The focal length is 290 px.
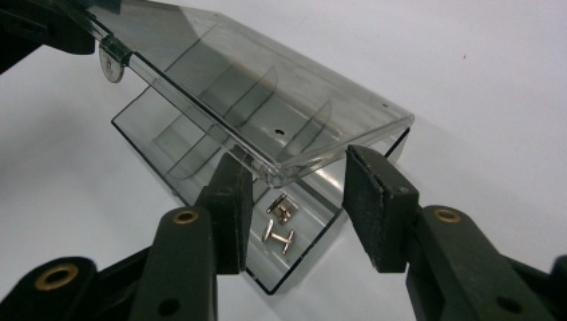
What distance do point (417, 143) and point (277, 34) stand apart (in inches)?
6.87

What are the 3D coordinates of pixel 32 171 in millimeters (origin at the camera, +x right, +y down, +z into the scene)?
(-248, 12, 286)

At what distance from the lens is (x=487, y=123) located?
0.670ft

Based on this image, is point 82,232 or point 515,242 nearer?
point 515,242

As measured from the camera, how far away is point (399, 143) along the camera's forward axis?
6.66 inches

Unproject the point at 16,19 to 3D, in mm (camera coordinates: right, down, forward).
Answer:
(-135, -72, 148)

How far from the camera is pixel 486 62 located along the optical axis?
0.738ft

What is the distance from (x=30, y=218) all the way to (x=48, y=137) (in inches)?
3.49

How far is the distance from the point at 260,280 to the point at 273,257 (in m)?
0.045

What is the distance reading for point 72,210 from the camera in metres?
0.254

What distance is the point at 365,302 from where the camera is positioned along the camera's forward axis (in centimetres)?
17.4

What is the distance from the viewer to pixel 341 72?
24.9cm

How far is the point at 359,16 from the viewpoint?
10.86 inches

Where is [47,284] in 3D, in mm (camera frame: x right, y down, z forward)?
(-44, 23, 54)

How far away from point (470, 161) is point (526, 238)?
5.5 cm

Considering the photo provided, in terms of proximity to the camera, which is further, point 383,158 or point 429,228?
point 383,158

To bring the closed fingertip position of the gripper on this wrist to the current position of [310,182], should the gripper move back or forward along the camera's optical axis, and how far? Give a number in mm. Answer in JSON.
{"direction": "forward", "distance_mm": 101}

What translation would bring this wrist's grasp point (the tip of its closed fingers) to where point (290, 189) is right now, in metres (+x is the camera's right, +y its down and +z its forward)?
(-0.003, 0.015, 0.102)

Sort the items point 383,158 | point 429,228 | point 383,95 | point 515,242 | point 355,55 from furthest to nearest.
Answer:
point 355,55 > point 383,95 > point 515,242 > point 383,158 > point 429,228

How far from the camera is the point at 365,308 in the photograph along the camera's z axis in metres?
0.173

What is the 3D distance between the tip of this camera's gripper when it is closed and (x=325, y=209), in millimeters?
96

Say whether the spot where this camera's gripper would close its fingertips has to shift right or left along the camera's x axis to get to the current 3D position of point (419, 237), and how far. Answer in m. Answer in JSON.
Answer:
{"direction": "right", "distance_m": 0.025}

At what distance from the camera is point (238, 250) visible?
7.7cm

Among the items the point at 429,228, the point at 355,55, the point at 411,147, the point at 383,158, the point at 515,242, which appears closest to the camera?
the point at 429,228

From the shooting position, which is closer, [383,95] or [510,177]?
[510,177]

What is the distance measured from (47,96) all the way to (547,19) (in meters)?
0.493

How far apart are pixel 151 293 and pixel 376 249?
2.27 inches
